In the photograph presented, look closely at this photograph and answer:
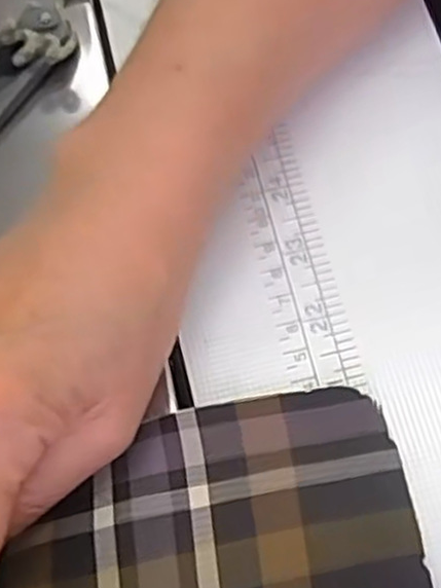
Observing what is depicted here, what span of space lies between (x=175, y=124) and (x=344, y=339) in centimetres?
8.1

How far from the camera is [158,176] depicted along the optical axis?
23.2cm

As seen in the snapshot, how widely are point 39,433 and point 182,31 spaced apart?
0.414 ft

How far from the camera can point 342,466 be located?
0.749 feet

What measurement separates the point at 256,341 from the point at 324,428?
3.6cm

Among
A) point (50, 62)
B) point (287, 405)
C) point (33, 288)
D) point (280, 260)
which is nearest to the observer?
point (33, 288)

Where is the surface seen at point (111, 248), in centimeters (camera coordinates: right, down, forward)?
(-2.8, -1.1, 22.0)

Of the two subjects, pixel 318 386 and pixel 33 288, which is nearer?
pixel 33 288

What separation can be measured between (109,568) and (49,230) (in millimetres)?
93

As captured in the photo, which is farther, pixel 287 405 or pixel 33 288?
pixel 287 405

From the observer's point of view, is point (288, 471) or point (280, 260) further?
point (280, 260)

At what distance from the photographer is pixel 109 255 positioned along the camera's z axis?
21.9 centimetres

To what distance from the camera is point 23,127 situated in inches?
11.56

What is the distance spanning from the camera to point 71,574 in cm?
21.8

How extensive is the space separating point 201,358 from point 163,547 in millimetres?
59

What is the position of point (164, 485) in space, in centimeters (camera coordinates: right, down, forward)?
(-1.6, 5.6, 22.8)

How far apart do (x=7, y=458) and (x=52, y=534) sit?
0.139ft

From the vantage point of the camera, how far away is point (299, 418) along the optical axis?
0.777ft

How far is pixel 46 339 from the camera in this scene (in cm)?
20.1

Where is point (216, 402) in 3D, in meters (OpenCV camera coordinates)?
(-0.001, 0.033, 0.240)

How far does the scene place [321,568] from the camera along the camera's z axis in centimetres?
21.6

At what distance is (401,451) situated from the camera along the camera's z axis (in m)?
0.227

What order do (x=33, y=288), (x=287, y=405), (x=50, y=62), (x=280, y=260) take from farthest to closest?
1. (x=50, y=62)
2. (x=280, y=260)
3. (x=287, y=405)
4. (x=33, y=288)
